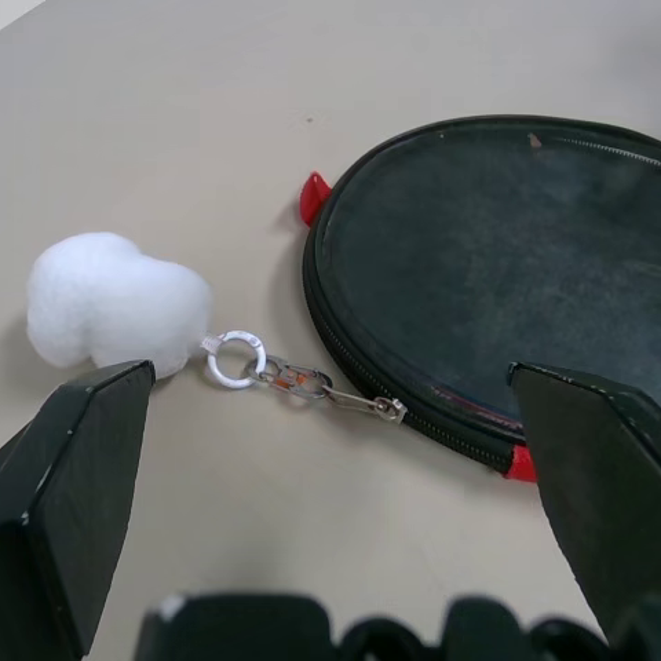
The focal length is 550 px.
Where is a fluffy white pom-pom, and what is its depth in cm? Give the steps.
Pixel: (112, 303)
Opposite edges: (28, 294), (209, 312)
Span in the image = √((209 - 28)² + (312 - 294)²) = 182 px
Actual span ≈ 6.1 cm
Distance from the camera = focal length · actual span / span in the image = 550 · 6.1 / 182 = 18.4 cm
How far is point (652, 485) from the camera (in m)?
0.065
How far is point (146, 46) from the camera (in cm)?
33.7
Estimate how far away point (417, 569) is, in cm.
15.6
